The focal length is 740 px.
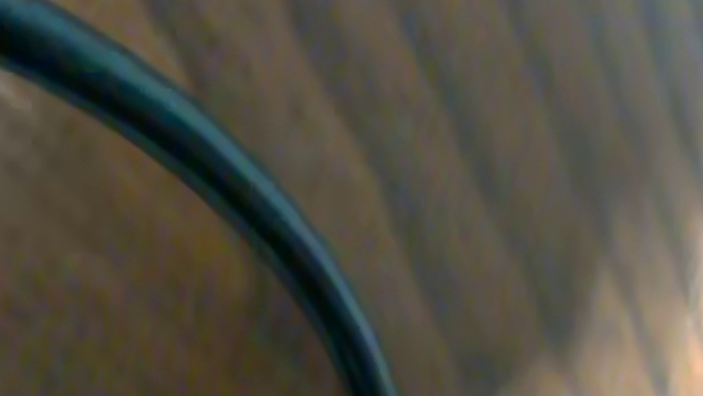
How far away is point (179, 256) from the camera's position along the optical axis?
0.08 m

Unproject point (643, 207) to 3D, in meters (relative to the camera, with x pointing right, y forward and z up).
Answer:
(0.044, 0.108, -0.001)

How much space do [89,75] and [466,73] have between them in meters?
0.04

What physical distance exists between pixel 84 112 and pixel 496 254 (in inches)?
2.15

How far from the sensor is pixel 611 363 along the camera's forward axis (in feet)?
0.38

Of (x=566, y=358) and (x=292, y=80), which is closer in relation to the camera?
(x=292, y=80)

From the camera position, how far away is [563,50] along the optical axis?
0.09 metres

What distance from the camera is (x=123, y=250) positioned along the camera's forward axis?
0.08m

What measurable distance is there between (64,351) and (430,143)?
0.05m

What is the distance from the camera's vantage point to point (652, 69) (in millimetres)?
101

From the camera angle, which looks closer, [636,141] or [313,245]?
[313,245]

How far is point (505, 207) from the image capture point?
97 mm

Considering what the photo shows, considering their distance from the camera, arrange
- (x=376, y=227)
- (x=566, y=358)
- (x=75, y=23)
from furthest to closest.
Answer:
1. (x=566, y=358)
2. (x=376, y=227)
3. (x=75, y=23)

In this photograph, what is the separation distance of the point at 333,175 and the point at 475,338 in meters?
0.03

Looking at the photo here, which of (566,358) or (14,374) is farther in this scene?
(566,358)

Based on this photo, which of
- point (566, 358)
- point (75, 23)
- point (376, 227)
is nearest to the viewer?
point (75, 23)

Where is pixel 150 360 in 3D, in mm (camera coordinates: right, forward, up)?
(-22, 81, -18)

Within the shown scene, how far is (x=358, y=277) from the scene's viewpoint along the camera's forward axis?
0.294 feet

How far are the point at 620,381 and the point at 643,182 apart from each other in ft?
0.11

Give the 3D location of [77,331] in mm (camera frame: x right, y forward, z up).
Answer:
(-28, 77, -14)

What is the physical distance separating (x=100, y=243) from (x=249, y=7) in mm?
28

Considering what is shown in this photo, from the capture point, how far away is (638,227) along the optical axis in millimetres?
109

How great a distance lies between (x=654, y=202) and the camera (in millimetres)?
109
